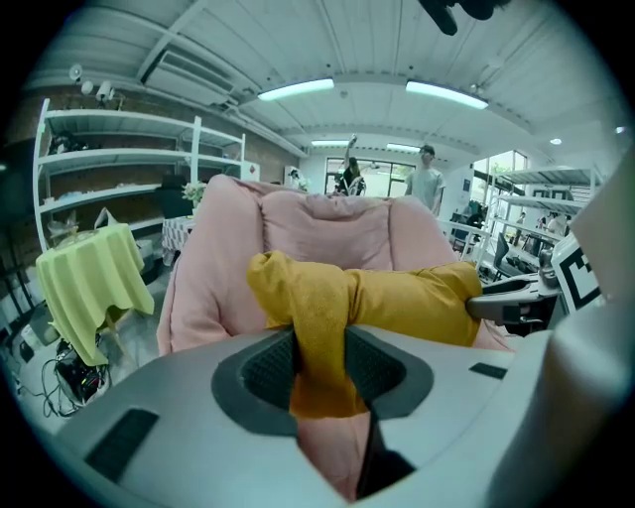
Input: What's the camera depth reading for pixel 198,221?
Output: 0.7 ft
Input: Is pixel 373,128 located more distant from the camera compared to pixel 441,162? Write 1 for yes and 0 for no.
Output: 0
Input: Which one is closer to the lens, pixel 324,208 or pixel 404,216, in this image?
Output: pixel 324,208
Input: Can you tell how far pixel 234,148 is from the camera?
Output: 7.5 ft
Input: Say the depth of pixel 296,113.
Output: 9.1 ft
